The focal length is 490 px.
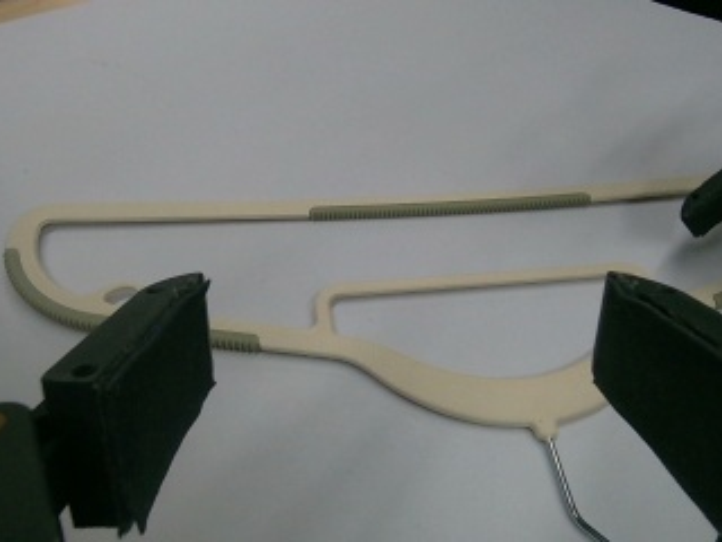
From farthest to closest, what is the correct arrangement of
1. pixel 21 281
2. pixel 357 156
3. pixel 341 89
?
pixel 341 89, pixel 357 156, pixel 21 281

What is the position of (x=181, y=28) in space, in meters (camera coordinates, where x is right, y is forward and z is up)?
(-0.135, 0.363, 0.182)

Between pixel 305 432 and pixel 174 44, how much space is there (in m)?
0.30

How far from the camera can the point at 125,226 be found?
0.748 feet

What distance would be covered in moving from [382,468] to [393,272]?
88 mm

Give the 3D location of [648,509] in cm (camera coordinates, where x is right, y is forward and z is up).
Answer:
(9.6, 16.3, -7.9)

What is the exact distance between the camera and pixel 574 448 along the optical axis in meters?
0.17

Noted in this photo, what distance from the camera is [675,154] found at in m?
0.30

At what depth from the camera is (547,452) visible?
17.3cm

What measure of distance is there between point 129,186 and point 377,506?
0.634 feet

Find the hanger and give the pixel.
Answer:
[438, 382]

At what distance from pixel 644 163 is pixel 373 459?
24.2 centimetres

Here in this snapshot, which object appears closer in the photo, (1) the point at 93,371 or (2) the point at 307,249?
(1) the point at 93,371

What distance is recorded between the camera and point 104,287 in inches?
8.04

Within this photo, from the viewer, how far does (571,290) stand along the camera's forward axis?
8.79 inches

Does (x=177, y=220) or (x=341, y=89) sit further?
(x=341, y=89)

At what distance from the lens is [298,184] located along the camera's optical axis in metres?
0.26

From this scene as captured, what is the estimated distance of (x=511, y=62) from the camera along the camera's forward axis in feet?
1.19
